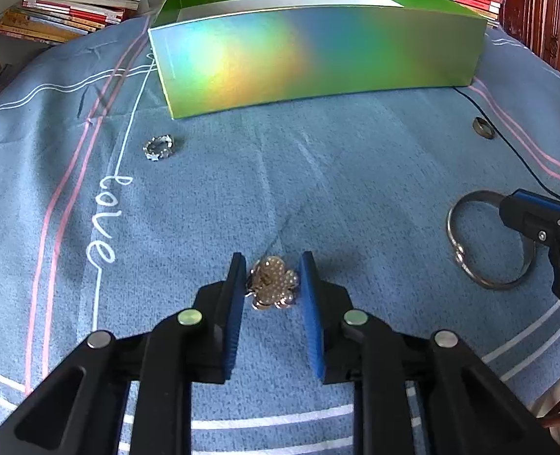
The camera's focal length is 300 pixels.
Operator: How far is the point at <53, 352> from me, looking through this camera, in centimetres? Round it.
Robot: 11 cm
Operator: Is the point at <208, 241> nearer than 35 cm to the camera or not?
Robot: Yes
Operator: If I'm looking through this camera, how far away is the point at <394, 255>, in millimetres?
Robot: 137 mm
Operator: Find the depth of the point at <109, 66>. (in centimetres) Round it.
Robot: 28 cm
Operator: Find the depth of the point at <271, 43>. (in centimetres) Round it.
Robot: 17 cm
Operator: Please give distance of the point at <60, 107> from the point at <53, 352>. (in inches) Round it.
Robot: 10 in
